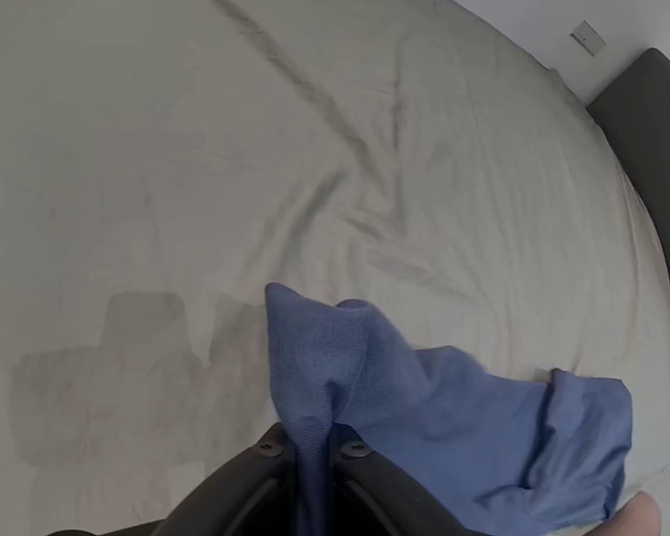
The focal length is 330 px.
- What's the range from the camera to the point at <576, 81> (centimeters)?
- About 110 cm from the camera.
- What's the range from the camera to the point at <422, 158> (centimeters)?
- About 35 cm from the camera.
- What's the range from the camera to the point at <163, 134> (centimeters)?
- About 24 cm from the camera.
